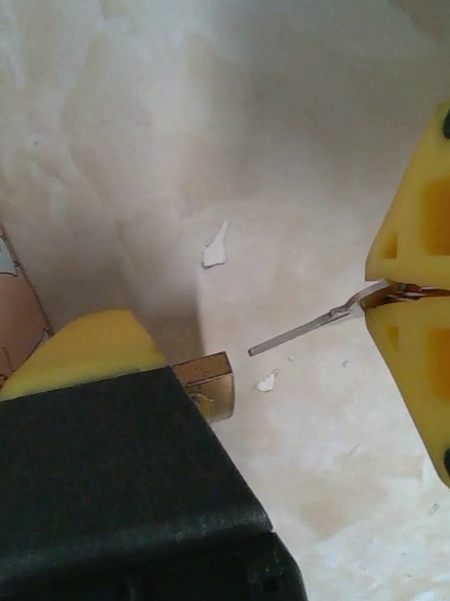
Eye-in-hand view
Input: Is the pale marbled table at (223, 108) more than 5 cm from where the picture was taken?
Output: Yes
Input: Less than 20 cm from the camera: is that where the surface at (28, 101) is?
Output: Yes
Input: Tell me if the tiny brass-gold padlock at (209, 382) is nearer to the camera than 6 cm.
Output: No
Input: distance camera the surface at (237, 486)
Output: ~8 cm
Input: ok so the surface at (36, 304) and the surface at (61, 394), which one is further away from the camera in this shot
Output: The surface at (36, 304)
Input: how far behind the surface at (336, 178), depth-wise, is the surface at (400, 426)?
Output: ~4 cm
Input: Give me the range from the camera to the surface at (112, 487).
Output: ~8 cm
